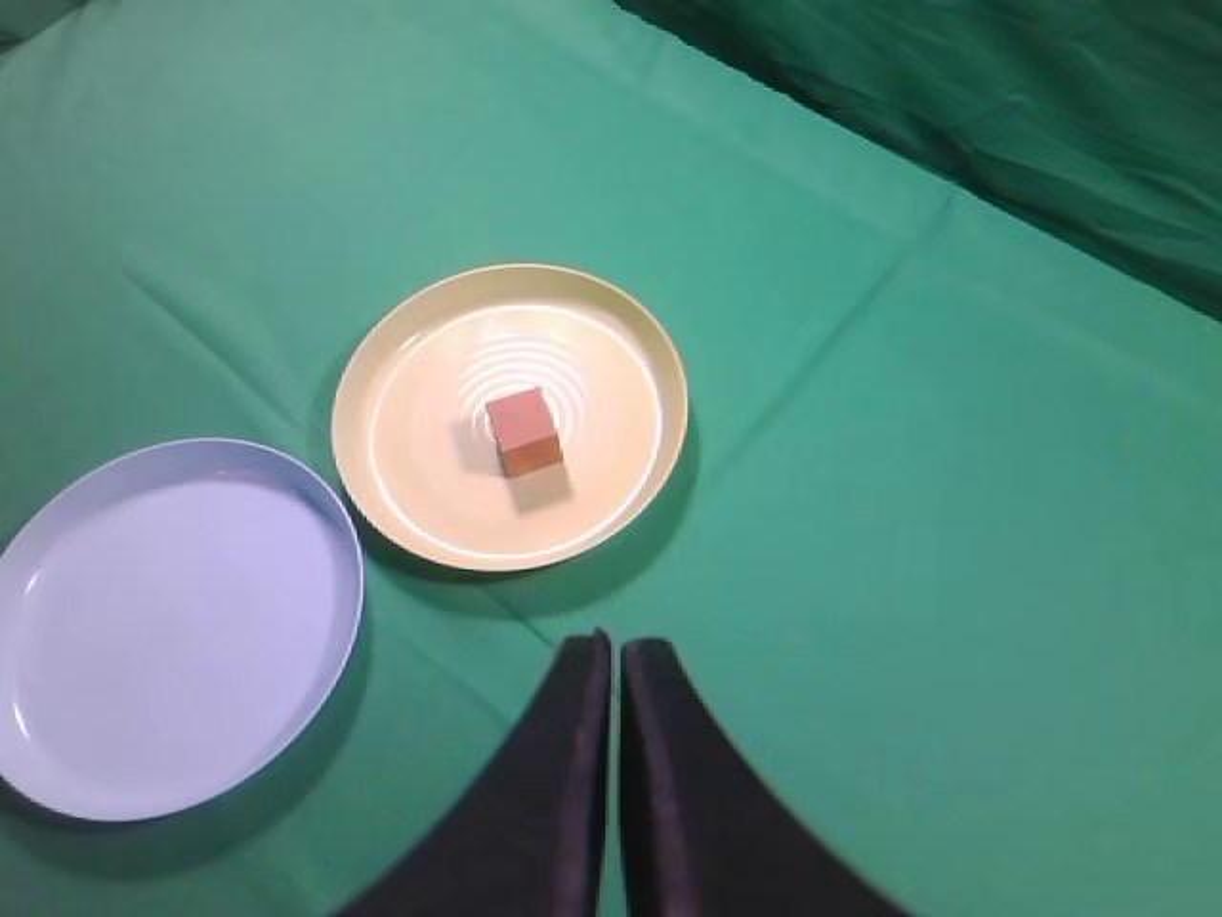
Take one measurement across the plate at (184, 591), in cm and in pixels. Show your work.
Physical span ≈ 18.3 cm
Edges: (181, 442), (181, 809)
Span in the image = 809 - 442 = 367 px
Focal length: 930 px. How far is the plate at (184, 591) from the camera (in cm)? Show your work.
Distance from the camera = focal length × physical span / span in the image = 930 × 18.3 / 367 = 46.4 cm
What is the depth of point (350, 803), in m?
0.425
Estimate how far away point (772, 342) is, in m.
0.531
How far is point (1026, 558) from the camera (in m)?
0.460
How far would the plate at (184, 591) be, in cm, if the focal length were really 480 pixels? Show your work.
Distance from the camera = focal length × physical span / span in the image = 480 × 18.3 / 367 = 23.9 cm
